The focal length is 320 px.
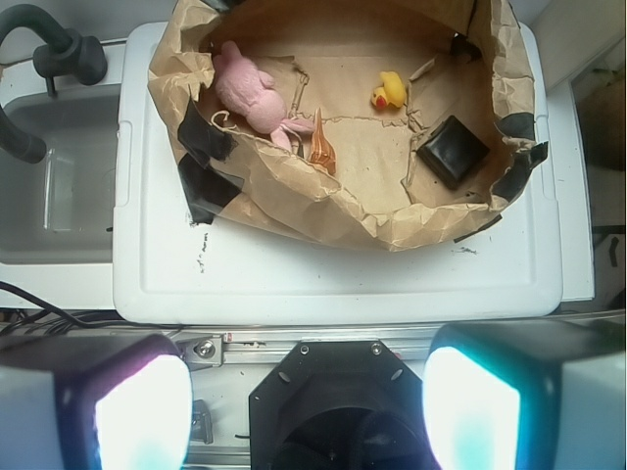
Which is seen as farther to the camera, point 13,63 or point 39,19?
point 13,63

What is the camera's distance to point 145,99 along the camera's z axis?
1.027ft

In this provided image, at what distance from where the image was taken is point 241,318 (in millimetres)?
292

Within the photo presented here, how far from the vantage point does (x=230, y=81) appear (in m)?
0.258

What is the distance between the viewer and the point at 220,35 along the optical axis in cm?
28.3

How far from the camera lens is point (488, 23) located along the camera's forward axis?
0.205 metres

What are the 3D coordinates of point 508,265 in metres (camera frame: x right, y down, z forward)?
(0.195, 0.024, 0.289)

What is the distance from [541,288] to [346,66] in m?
0.279

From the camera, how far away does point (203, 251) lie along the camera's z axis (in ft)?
0.980

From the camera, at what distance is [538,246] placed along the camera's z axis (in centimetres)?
29.0

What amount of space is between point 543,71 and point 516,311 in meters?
0.237

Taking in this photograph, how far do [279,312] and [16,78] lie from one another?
39.6cm

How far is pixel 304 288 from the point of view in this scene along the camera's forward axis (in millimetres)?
293

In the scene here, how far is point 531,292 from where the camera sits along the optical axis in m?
0.286

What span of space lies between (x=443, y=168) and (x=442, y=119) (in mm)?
54

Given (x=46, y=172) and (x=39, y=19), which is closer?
(x=39, y=19)

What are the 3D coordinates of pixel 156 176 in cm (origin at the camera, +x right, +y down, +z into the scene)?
(-13.6, -6.1, 30.7)

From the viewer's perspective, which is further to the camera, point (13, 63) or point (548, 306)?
point (13, 63)

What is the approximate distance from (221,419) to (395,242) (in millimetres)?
225

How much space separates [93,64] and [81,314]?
9.98 inches

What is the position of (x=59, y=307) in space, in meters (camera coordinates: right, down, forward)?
(-0.233, 0.067, 0.301)
